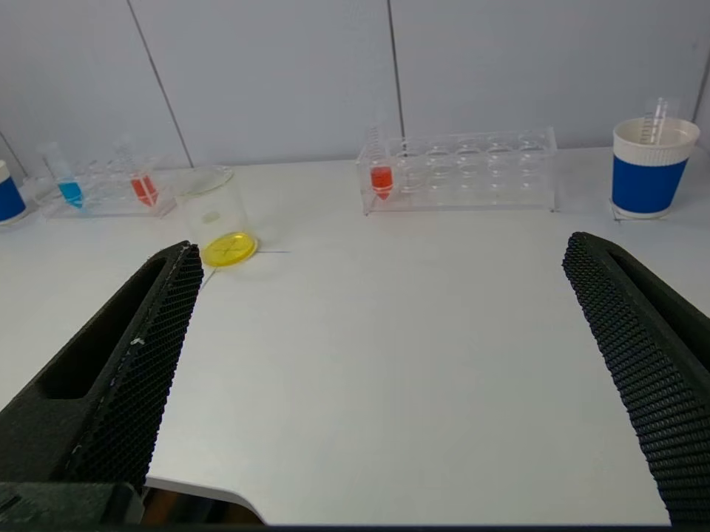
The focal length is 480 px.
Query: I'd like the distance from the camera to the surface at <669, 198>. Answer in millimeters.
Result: 521 millimeters
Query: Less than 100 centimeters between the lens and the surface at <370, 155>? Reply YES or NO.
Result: YES
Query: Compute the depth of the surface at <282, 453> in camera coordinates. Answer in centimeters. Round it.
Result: 37 centimeters
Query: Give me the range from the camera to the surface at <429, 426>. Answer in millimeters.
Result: 370 millimeters
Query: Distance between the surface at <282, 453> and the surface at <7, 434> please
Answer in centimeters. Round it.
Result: 33 centimeters
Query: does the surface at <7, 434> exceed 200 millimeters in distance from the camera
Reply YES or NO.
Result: NO
